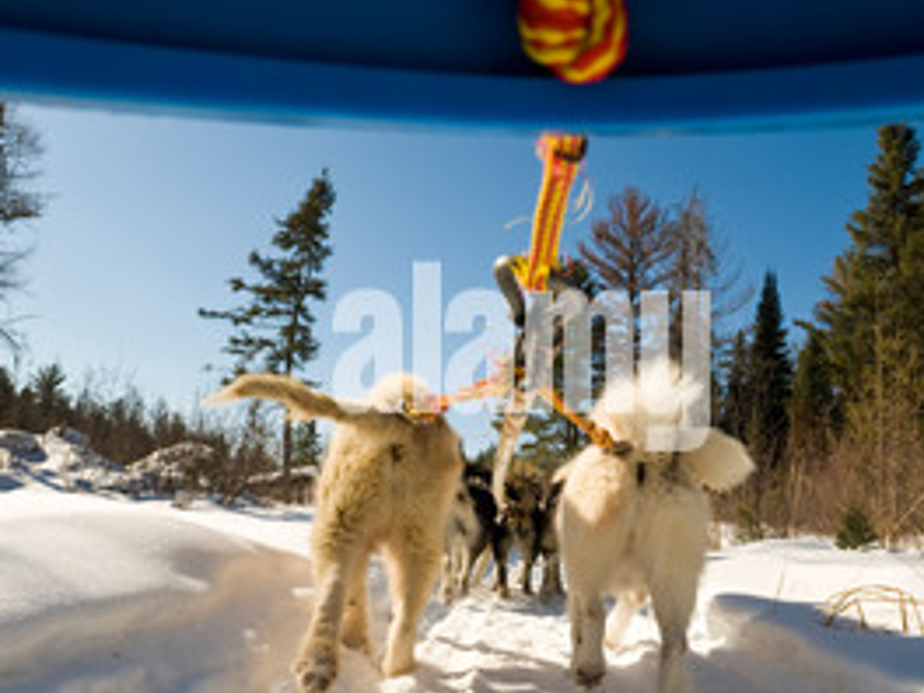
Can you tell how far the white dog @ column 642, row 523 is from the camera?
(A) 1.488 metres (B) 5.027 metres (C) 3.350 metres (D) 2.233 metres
A

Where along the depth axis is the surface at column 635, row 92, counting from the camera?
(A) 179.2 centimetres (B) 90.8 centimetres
B

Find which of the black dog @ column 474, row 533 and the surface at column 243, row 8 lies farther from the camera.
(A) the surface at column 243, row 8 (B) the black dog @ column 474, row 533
B

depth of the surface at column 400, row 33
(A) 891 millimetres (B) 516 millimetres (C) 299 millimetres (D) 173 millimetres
A

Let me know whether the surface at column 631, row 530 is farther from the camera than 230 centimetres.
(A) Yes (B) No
B

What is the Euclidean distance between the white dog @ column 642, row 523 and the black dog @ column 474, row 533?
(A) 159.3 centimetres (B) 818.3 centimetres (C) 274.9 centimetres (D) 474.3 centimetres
A

